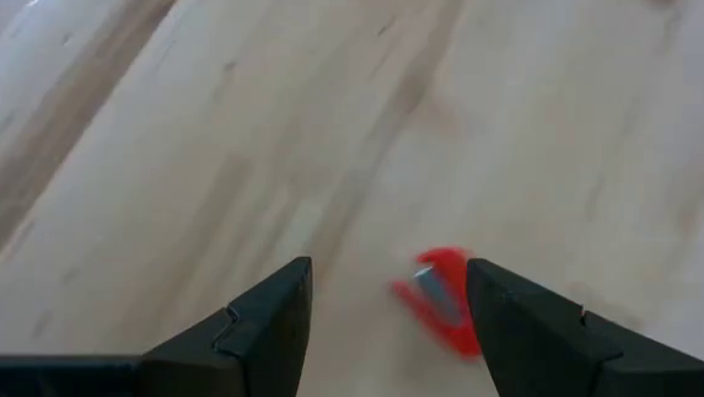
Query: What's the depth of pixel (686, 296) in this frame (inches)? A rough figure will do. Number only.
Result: 6
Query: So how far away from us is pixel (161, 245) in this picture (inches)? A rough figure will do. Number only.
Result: 5
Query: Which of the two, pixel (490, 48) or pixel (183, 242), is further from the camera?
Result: pixel (490, 48)
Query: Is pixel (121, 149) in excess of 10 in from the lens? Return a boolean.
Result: False
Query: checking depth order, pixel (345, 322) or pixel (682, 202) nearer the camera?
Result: pixel (345, 322)
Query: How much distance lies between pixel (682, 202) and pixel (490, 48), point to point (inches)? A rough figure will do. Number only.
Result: 4
